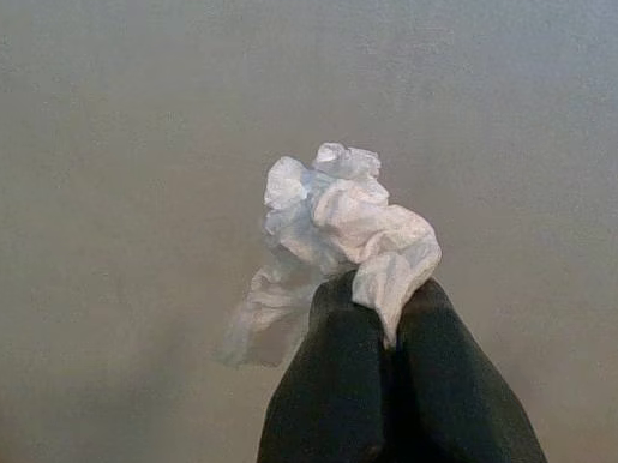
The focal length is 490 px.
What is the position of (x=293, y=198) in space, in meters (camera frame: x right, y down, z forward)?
(-0.003, -0.007, 0.104)

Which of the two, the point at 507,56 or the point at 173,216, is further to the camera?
the point at 173,216

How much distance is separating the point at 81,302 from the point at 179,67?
255 mm

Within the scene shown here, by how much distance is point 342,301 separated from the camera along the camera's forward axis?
0.076 metres

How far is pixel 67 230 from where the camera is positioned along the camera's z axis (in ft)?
1.319

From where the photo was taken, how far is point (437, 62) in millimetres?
281

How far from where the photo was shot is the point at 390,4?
0.872ft

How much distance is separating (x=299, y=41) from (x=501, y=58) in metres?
0.116

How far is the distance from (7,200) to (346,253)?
385mm

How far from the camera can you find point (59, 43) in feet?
1.006

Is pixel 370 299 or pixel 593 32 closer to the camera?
pixel 370 299

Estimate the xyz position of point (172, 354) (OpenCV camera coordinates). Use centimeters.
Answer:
(-13.2, 12.0, 48.0)

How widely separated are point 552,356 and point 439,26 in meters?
0.307

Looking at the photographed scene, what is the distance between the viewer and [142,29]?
29.4 cm

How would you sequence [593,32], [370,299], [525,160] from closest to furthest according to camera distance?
[370,299], [593,32], [525,160]

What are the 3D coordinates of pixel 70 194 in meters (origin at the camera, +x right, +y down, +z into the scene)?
(-0.178, -0.027, 0.379)

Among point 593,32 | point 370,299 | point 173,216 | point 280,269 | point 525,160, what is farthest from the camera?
point 173,216

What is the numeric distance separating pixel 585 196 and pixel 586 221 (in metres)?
0.023

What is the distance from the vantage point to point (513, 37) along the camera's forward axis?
26.7 cm

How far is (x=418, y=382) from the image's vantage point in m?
0.060

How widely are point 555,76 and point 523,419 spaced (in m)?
0.269

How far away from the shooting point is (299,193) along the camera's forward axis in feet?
0.341

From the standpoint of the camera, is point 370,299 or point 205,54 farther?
point 205,54
